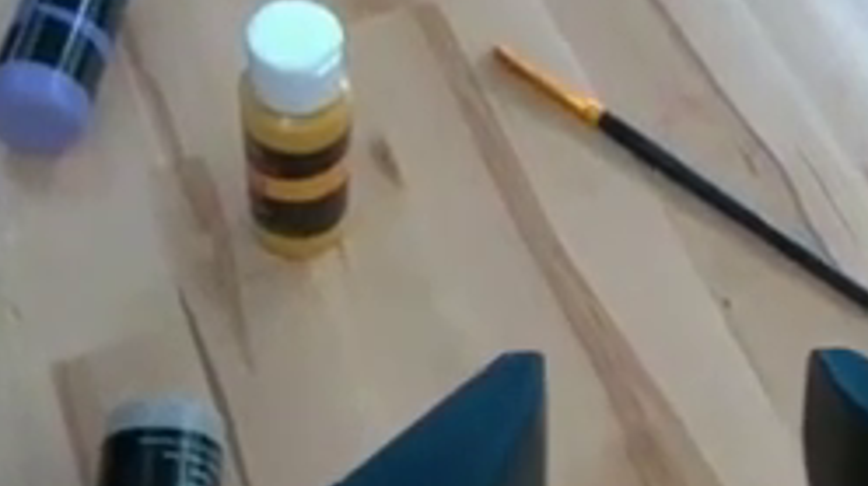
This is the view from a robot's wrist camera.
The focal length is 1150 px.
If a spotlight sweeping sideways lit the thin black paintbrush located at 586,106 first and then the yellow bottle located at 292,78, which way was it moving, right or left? Left
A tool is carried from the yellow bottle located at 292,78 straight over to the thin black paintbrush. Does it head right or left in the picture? Right
